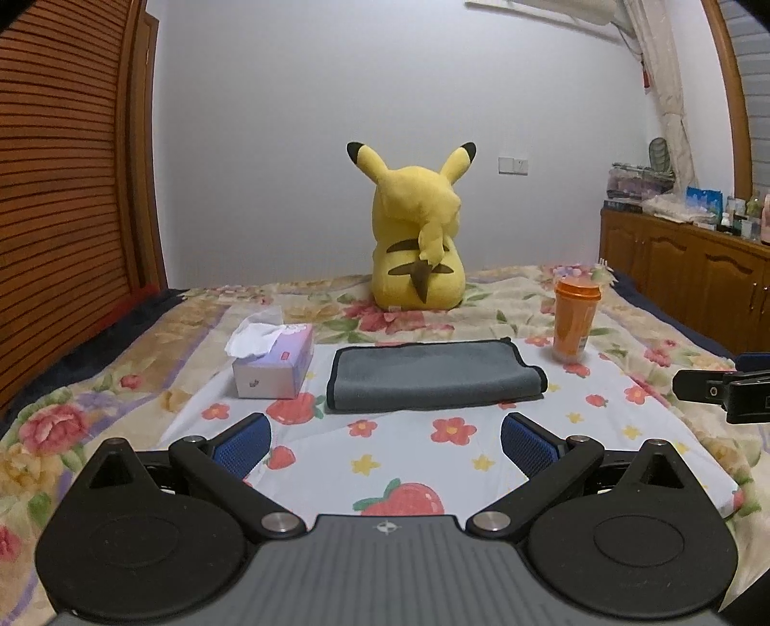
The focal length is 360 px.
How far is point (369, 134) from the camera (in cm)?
159.5
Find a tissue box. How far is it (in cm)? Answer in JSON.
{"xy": [274, 374], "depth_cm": 46.9}
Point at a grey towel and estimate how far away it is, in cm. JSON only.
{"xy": [455, 374], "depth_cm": 50.7}
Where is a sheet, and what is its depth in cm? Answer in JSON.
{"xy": [132, 400], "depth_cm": 45.9}
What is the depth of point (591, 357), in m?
0.573
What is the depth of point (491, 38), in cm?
139.0
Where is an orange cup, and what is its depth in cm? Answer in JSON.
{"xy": [578, 296], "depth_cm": 50.6}
